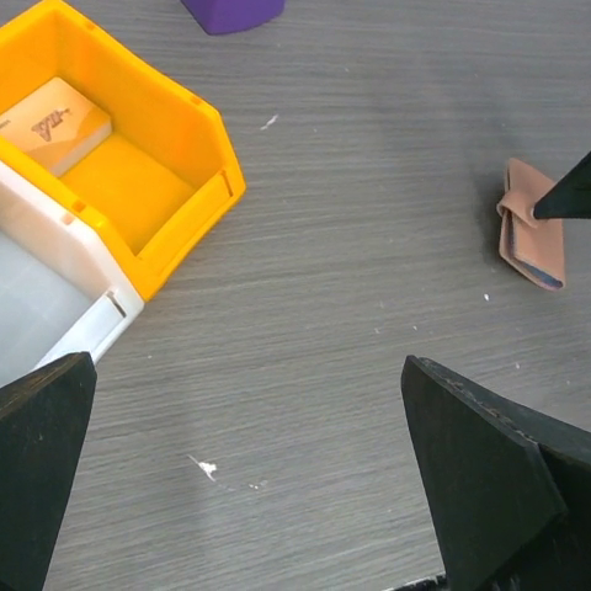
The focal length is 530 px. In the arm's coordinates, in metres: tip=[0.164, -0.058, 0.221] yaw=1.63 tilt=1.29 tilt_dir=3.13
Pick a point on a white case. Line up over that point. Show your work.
White case: pixel (36, 302)
Going straight down, the gripper lands at: (165, 454)
Offset right in the picture ≈ -0.092 m
Offset up in the picture ≈ 0.096 m
Picture right, in the arm's axes = (cos(yaw), sin(yaw)) = (cos(1.63), sin(1.63)) = (-0.059, 0.998)
Picture up, in the arm's axes = (-sin(yaw), cos(yaw)) = (-0.998, -0.059)
Move = offset right × picture right + offset up × picture up = -0.092 × (-0.059, 0.998) + 0.096 × (-0.998, -0.059) = (-0.090, -0.097) m
New position = tip + move = (0.164, -0.058) + (-0.090, -0.097) = (0.074, -0.155) m
Length of the move = √((-0.090)² + (-0.097)²) = 0.132 m
Lined up before the move (within 0.02 m)? 0.132 ≥ 0.02, so no
